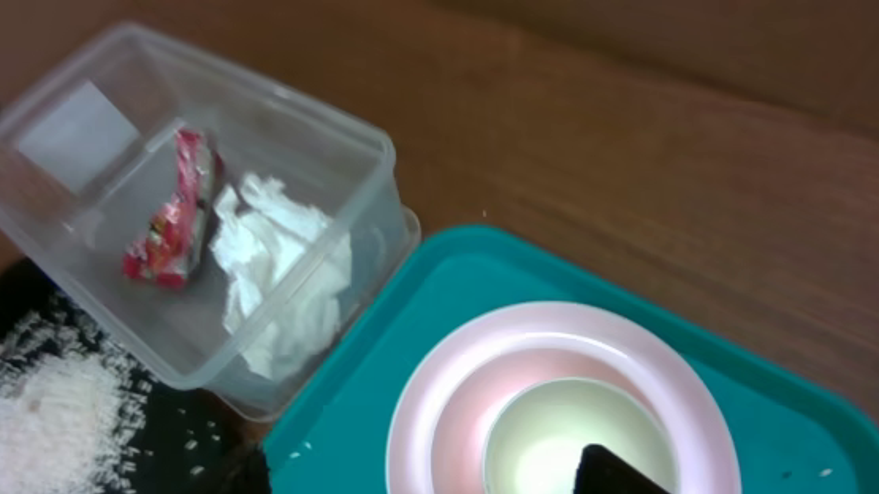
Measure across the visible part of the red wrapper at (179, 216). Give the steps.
Physical size ≈ 12.3 cm
Edge pixels: (152, 278), (212, 142)
Size in the image = √((212 - 152)² + (278 - 142)²) = 149 px
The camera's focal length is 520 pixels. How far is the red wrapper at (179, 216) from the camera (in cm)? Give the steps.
Depth = focal length · physical size / size in the image = 520 · 12.3 / 149 = 42.9 cm
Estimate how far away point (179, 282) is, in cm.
39.8
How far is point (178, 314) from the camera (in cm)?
40.2
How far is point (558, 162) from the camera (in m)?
0.408
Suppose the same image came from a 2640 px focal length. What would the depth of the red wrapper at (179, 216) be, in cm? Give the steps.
Depth = focal length · physical size / size in the image = 2640 · 12.3 / 149 = 217.9 cm
